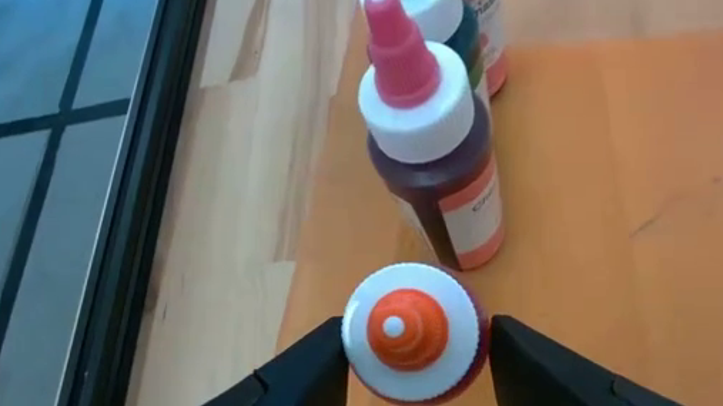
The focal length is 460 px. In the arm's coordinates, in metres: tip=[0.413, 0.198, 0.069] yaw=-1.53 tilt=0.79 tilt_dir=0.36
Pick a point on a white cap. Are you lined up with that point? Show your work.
White cap: pixel (365, 354)
Spot straight below the gripper: (423, 340)
Gap right in the picture ≈ -0.008 m
Gap up in the picture ≈ -0.006 m
Picture right, in the arm's axes = (cos(yaw), sin(yaw)) = (cos(-1.53), sin(-1.53)) = (0.041, -0.999)
Picture up, in the arm's axes = (-sin(yaw), cos(yaw)) = (0.999, 0.041)
Move = gap right × picture right + gap up × picture up = -0.008 × (0.041, -0.999) + (-0.006) × (0.999, 0.041) = (-0.006, 0.008) m
Goal = tip + move = (0.413, 0.198) + (-0.006, 0.008) = (0.407, 0.206) m
Distance to move = √((-0.006)² + 0.008²) = 0.010 m
Lined up (within 0.02 m)? 0.010 < 0.02, so yes
